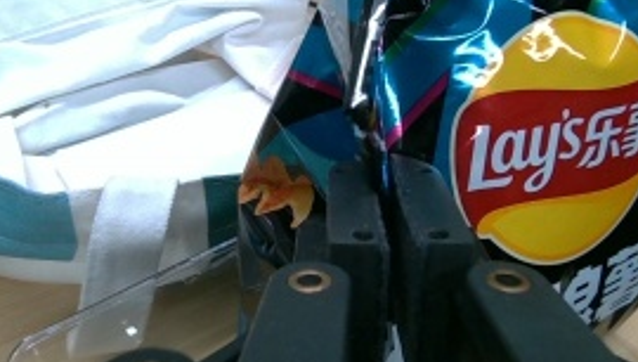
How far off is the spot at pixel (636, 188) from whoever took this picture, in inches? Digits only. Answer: 6.5
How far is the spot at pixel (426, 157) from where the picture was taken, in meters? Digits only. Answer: 0.120
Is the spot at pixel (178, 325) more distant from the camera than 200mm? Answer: yes
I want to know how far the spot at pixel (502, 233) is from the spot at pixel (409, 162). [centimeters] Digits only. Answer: 4.9
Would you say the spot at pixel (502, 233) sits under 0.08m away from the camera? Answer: no
